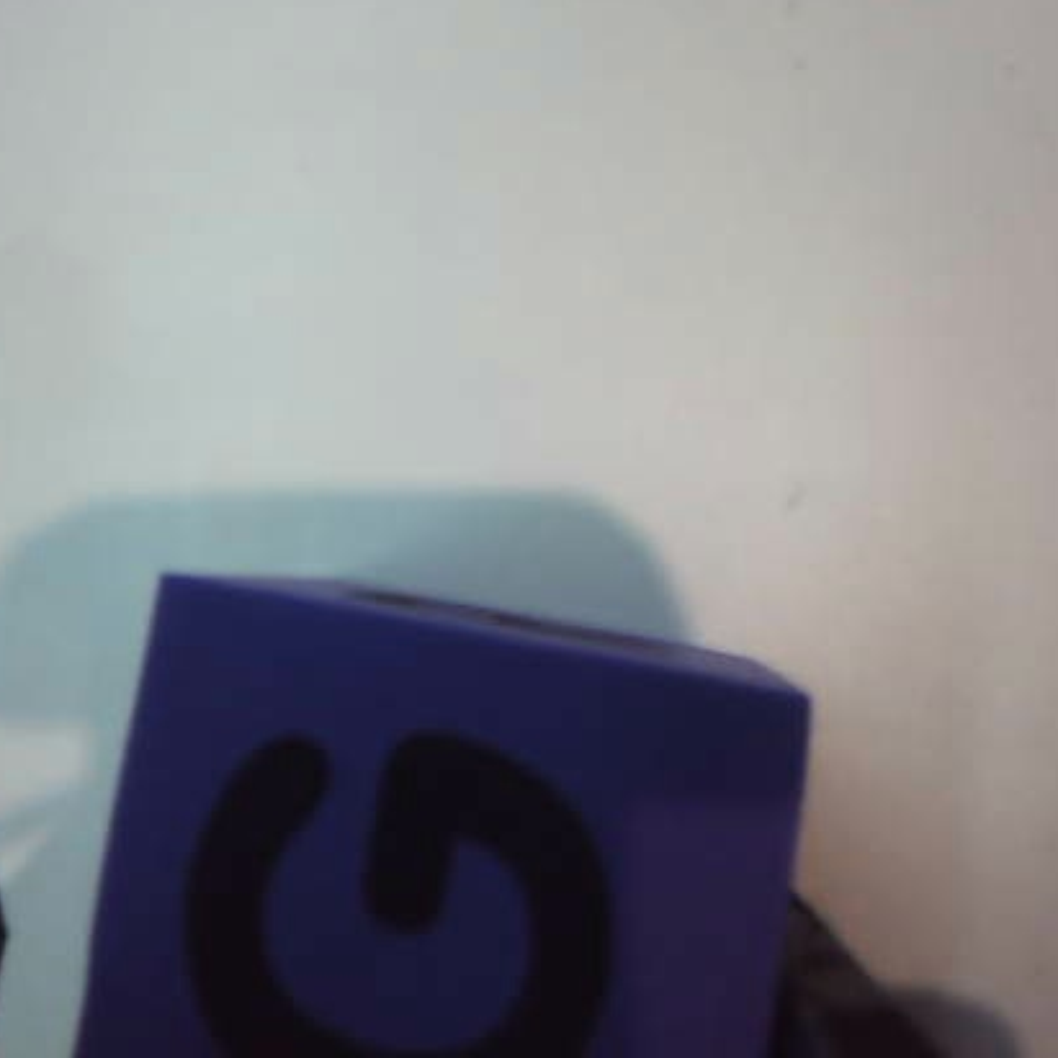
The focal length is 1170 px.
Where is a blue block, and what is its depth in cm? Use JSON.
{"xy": [415, 827], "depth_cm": 8.5}
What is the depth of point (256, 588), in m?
0.09
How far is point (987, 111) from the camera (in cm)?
13.7
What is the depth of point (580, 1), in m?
0.14
